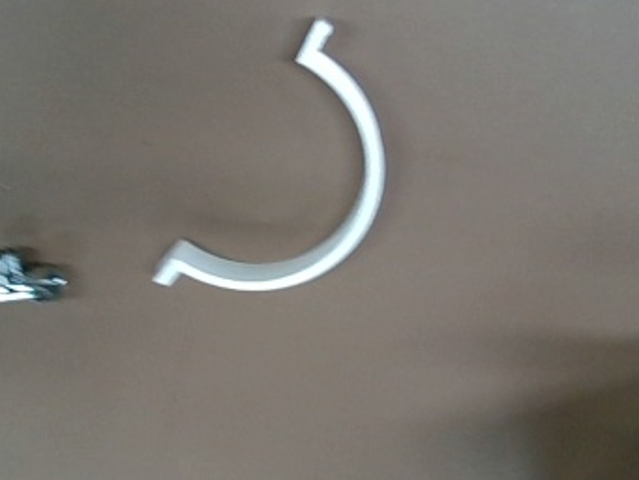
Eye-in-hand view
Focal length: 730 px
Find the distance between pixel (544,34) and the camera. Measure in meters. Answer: 0.43 m
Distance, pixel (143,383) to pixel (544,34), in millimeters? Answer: 354 mm
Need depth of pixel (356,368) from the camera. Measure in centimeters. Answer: 52 cm
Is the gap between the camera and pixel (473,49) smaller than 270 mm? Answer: No
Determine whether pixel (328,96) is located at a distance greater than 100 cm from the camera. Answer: No
